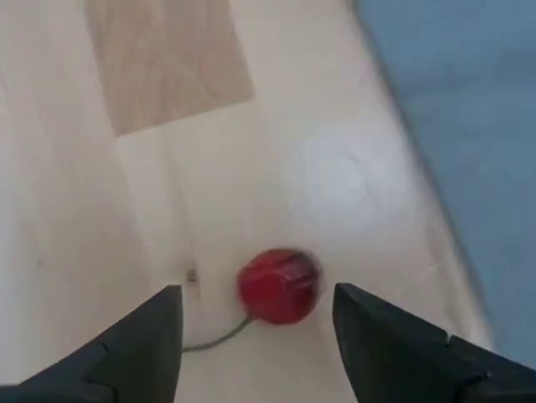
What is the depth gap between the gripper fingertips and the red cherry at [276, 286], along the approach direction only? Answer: I'd say 0.007 m.
